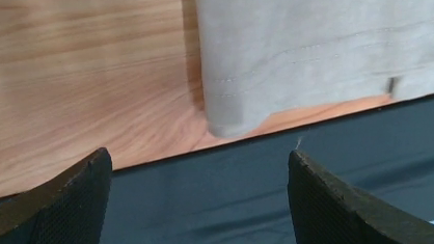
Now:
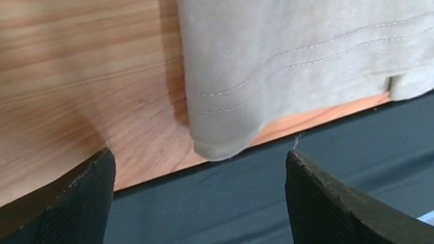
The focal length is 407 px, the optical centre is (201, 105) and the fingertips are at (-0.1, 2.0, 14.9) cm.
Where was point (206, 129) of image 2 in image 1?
[217, 111]
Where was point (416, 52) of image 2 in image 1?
[413, 56]
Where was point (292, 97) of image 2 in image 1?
[295, 90]
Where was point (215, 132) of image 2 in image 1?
[225, 114]
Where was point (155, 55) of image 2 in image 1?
[177, 47]
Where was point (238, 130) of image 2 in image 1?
[245, 114]
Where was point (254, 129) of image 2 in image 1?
[261, 115]
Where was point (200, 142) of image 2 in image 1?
[213, 123]
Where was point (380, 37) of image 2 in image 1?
[378, 41]
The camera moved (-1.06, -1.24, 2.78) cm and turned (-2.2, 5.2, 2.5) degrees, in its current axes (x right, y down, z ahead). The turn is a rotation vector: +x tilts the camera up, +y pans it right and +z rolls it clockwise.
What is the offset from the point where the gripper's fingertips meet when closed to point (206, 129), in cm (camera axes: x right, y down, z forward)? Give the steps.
Match in image 1: (217, 111)
Lens distortion: small
Without the rotation = (217, 111) rotated by (2.2, -5.2, -2.5) degrees = (180, 95)
Parallax in y = 95 - 129 = -34 px
Pixels from centre = 95 - 105 = -10 px
Depth = (focal length * move down - pixels from centre * move ahead) / parallax = (407 * (-1.24) - (-10) * 2.78) / (-34) = (-504.68 - (-27.8)) / (-34) = -476.88 / (-34) = 14.0 cm
Right of the camera = (x - centre x) * depth / focal length = (206 - 201) * 14.0 / 407 = 0.2 cm
Down from the camera = (y - centre y) * depth / focal length = (129 - 105) * 14.0 / 407 = 0.8 cm
From the fingertips = (right, down, depth) - fingertips = (0.2, 0.8, 14.0) - (-0.1, 2.0, 14.9) = (0.3, -1.2, -0.9) cm
Is that point where the fingertips would close? maybe
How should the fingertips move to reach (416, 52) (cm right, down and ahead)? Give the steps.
Match in image 1: (413, 56)
Lens distortion: small
Without the rotation = (413, 56) rotated by (2.2, -5.2, -2.5) degrees = (367, 34)
Parallax in x = 367 - 416 = -49 px
Pixels from centre = 367 - 201 = 166 px
Depth = (focal length * move right - pixels from centre * move ahead) / parallax = (407 * (-1.06) - 166 * 2.78) / (-49) = (-431.42 - 461.48) / (-49) = -892.9 / (-49) = 18.2 cm
Right of the camera ≈ 9.8 cm
Down from the camera ≈ -2.4 cm
From the fingertips = (right, down, depth) - fingertips = (9.8, -2.4, 18.2) - (-0.1, 2.0, 14.9) = (9.9, -4.4, 3.3) cm
Is that point where the fingertips would close? no
